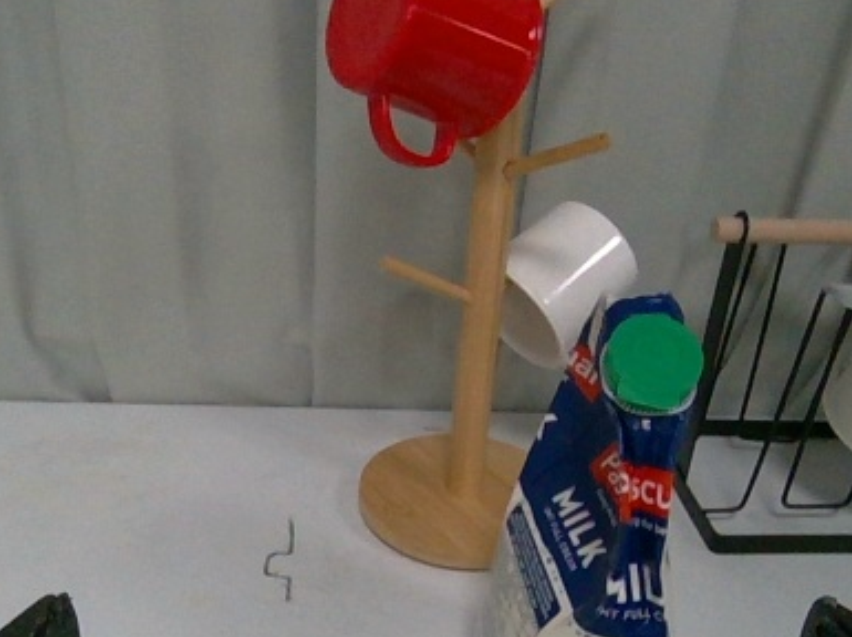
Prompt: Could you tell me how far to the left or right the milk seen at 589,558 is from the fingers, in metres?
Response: 0.082 to the right

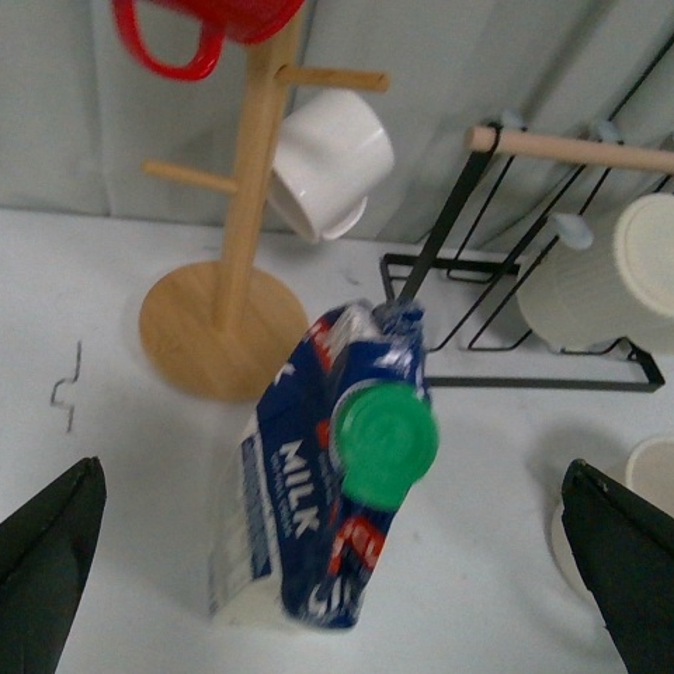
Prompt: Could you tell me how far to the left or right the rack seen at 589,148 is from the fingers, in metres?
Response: 0.182 to the right

